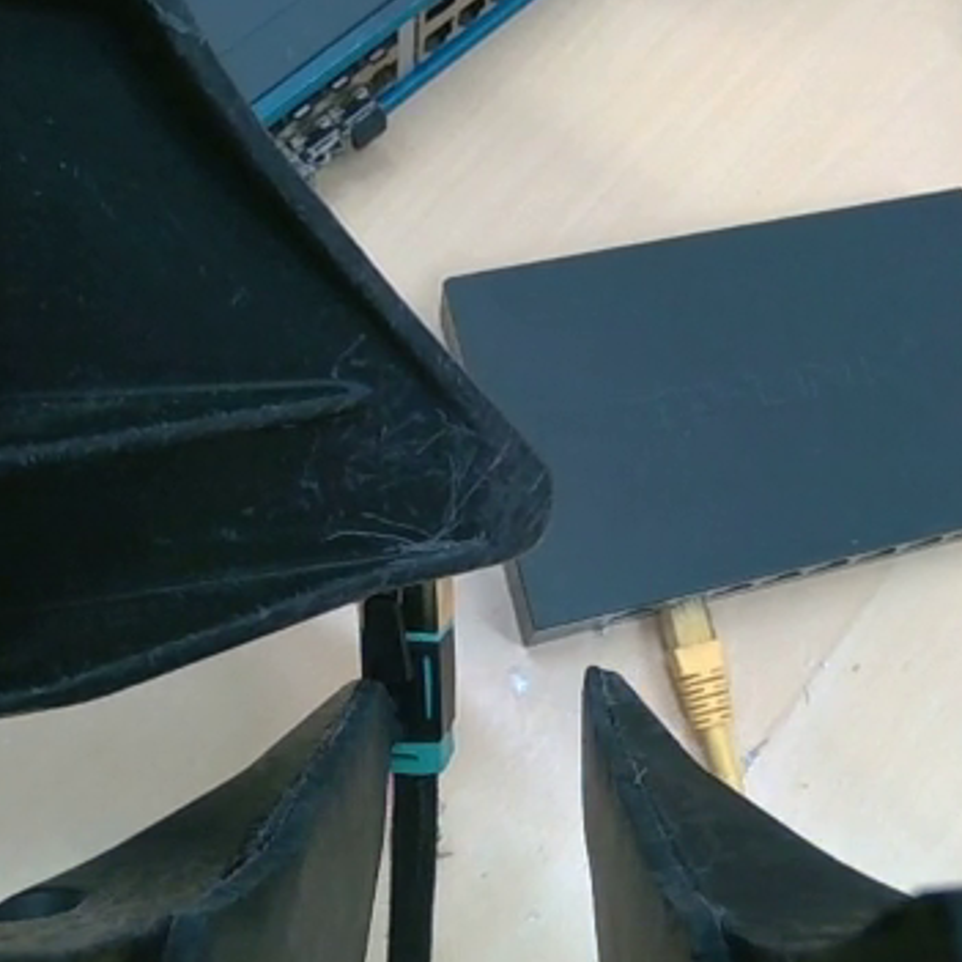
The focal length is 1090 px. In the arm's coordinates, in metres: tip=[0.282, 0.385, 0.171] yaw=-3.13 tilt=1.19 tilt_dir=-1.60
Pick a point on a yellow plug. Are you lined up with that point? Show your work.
Yellow plug: at (694, 650)
Where the gripper would land if lowered vertically: (443, 803)
Gap right in the picture ~ 0.063 m
Gap up in the picture ~ 0.037 m
Picture right, in the arm's axes = (cos(yaw), sin(yaw)) = (cos(-3.13), sin(-3.13)) = (-1.000, -0.012)
Picture up, in the arm's axes = (-sin(yaw), cos(yaw)) = (0.012, -1.000)
Move = gap right * picture right + gap up * picture up = 0.063 * (-1.000, -0.012) + 0.037 * (0.012, -1.000) = (-0.063, -0.038) m
Target = tip + move = (0.282, 0.385) + (-0.063, -0.038) = (0.219, 0.347) m
Length of the move = sqrt((-0.063)**2 + (-0.038)**2) = 0.074 m
Lined up (within 0.02 m)? 0.074 >= 0.02, so no
